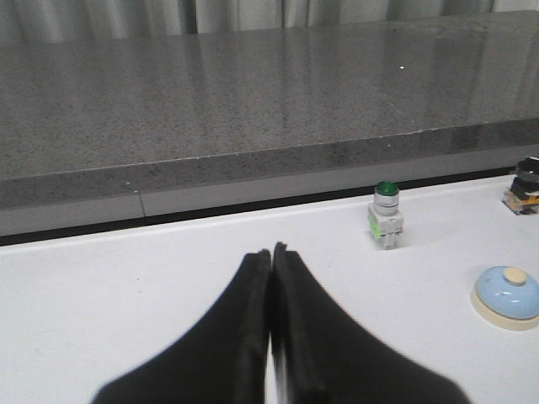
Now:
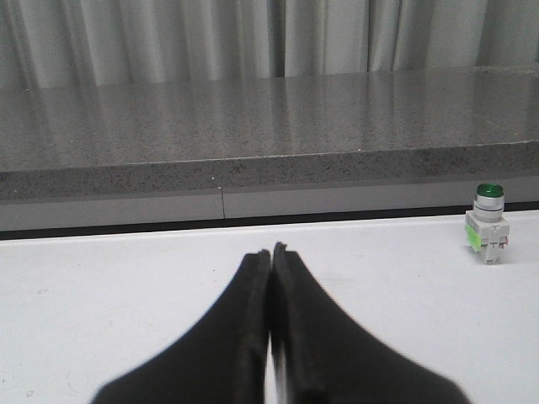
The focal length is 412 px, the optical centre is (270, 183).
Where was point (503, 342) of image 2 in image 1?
[393, 330]
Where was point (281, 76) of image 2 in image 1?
[194, 32]
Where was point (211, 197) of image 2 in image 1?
[128, 200]
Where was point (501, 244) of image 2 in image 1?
[397, 233]
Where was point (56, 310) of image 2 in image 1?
out of view
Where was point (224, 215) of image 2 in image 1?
[143, 214]
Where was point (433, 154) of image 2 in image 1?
[340, 147]
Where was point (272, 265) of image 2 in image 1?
on the gripper
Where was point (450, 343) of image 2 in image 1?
hidden
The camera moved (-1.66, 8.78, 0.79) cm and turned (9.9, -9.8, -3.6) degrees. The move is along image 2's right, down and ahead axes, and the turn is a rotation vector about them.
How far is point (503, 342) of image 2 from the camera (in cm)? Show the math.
In image 1: (393, 330)
Lens distortion: small
Corrected for the turn = (393, 330) rotated by (-9.9, 9.8, 3.6) degrees = (476, 443)
Parallax in y = 443 - 342 = 101 px
Pixels from centre = 443 - 183 = 260 px
Depth = (focal length * move down - pixels from centre * move ahead) / parallax = (412 * 8.78 - 260 * 0.79) / 101 = (3617.36 - 205.4) / 101 = 3411.96 / 101 = 33.8 cm
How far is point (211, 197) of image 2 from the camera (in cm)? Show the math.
In image 1: (128, 200)
Lens distortion: small
Corrected for the turn = (128, 200) rotated by (-9.9, 9.8, 3.6) degrees = (198, 264)
Parallax in y = 264 - 197 = 67 px
Pixels from centre = 264 - 183 = 81 px
Depth = (focal length * move down - pixels from centre * move ahead) / parallax = (412 * 8.78 - 81 * 0.79) / 67 = (3617.36 - 63.99) / 67 = 3553.37 / 67 = 53.0 cm
